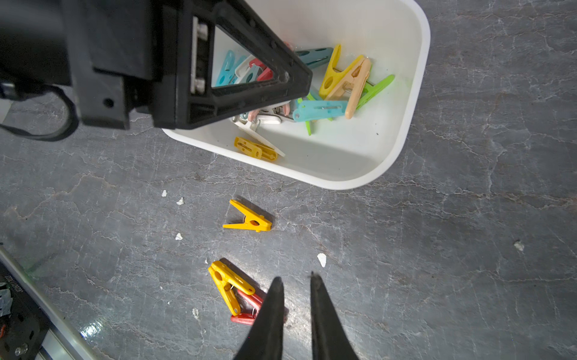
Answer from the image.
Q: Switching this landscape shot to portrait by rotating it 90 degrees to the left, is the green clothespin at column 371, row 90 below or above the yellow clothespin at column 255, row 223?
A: above
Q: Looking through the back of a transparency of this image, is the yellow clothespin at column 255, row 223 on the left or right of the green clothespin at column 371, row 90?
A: right
